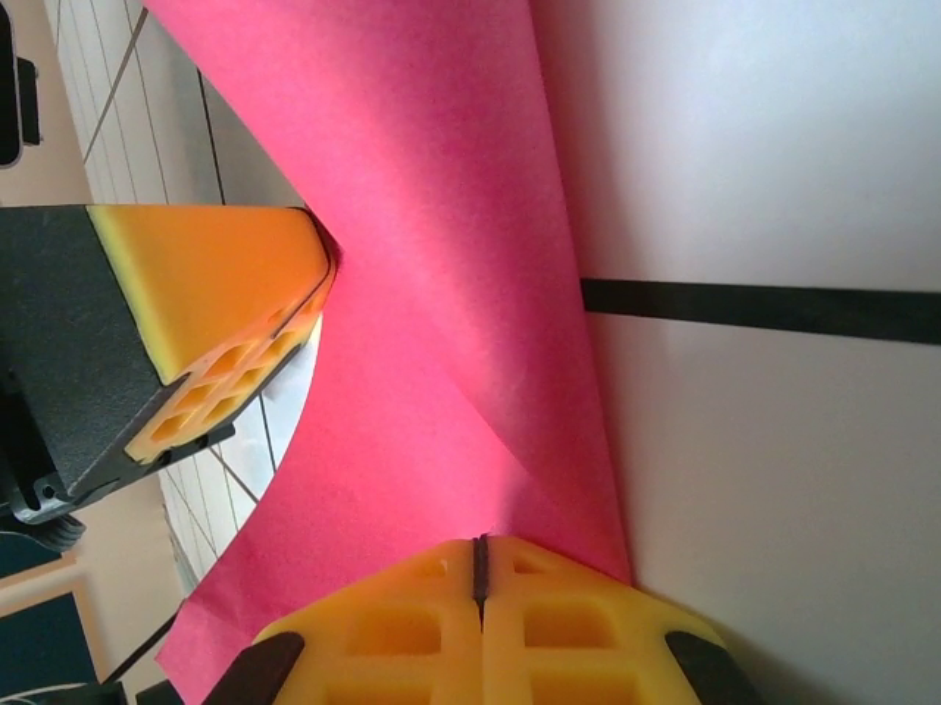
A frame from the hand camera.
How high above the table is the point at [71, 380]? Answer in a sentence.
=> Its height is 2.1 inches.
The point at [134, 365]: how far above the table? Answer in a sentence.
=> Its height is 1.7 inches.
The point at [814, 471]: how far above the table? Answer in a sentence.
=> Its height is 0.0 inches.
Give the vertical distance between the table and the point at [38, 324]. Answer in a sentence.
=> It's 2.2 inches up.
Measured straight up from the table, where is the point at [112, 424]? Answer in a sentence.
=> It's 1.9 inches up.
